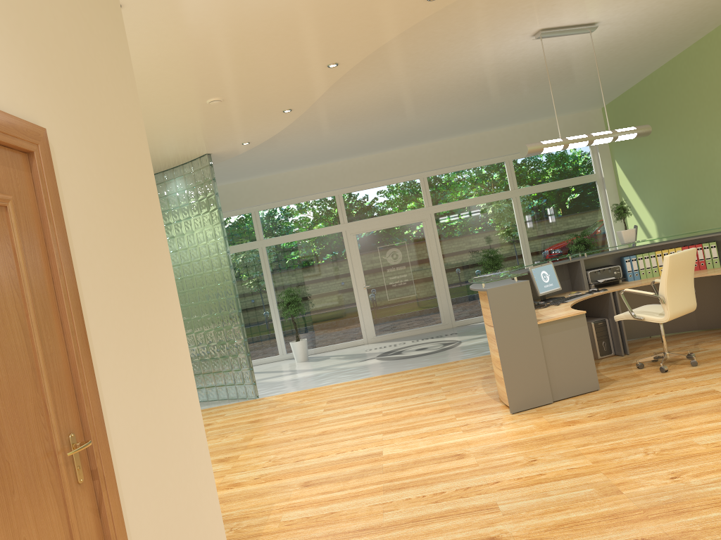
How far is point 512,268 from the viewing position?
6705mm

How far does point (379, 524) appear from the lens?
356cm

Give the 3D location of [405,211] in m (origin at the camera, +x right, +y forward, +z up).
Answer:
(0.86, 11.86, 1.12)

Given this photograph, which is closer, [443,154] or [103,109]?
[103,109]

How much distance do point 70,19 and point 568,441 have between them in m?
3.85

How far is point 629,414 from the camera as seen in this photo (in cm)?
465

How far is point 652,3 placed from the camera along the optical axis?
6.26 m

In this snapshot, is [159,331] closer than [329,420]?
Yes

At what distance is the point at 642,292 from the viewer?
564 centimetres

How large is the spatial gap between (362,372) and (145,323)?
6379 millimetres

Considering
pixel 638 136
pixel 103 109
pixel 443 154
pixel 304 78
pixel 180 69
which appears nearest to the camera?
pixel 103 109

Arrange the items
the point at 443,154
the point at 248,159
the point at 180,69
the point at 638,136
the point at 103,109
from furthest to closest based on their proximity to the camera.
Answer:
the point at 443,154
the point at 248,159
the point at 638,136
the point at 180,69
the point at 103,109

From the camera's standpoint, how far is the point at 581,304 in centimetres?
716

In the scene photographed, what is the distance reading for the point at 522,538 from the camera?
3.06 m

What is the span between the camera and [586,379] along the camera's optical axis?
17.8ft

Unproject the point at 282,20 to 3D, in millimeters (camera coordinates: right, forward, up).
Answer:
(-571, 4580, 1831)

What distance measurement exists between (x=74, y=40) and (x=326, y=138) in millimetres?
7211

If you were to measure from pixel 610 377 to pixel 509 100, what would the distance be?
200 inches

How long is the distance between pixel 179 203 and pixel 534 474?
653 cm

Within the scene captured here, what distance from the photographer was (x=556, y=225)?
1179 cm

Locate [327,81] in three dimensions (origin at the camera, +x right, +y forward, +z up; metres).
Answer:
(-0.33, 6.23, 1.89)

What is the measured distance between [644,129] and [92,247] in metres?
6.05

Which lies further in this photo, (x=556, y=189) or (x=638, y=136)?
(x=556, y=189)
